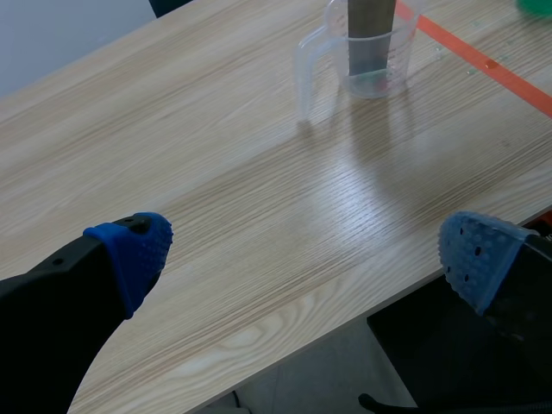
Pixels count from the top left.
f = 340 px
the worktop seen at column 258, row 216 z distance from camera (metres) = 0.338
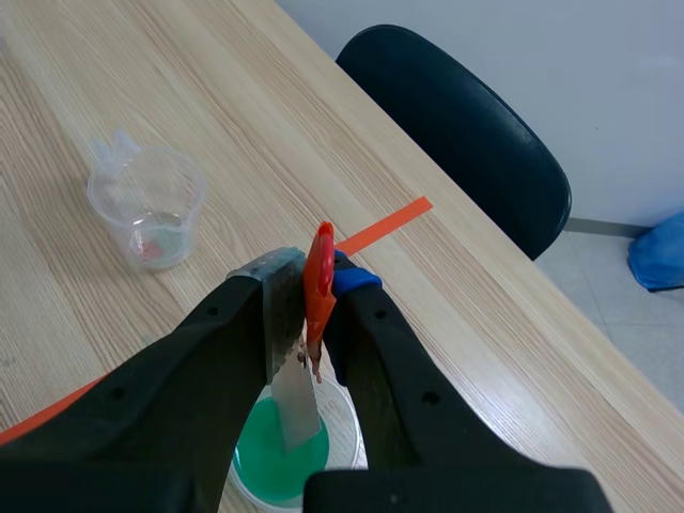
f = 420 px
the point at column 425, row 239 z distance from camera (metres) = 0.524
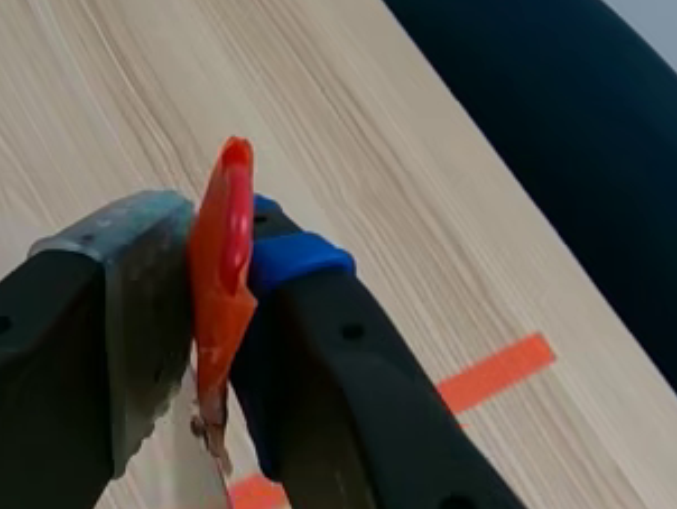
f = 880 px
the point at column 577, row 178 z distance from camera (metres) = 0.609
